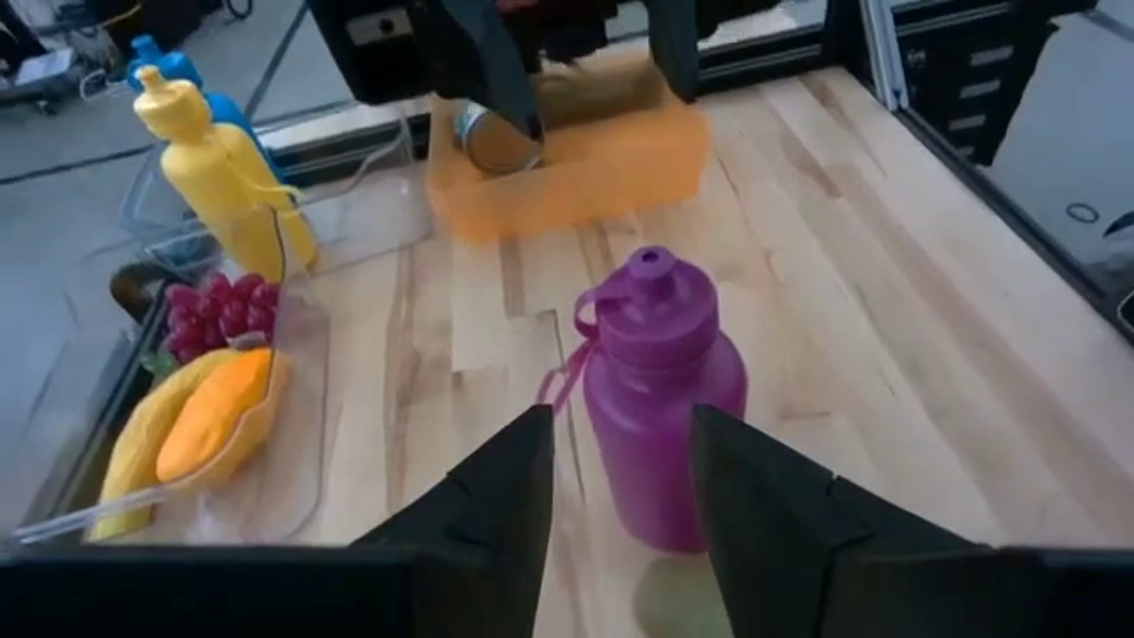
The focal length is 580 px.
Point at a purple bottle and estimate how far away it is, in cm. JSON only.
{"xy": [663, 365], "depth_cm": 20.9}
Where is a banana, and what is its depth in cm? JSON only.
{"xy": [132, 472], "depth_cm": 38.4}
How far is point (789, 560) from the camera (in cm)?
6.8
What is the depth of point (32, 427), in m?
0.467
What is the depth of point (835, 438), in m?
0.356
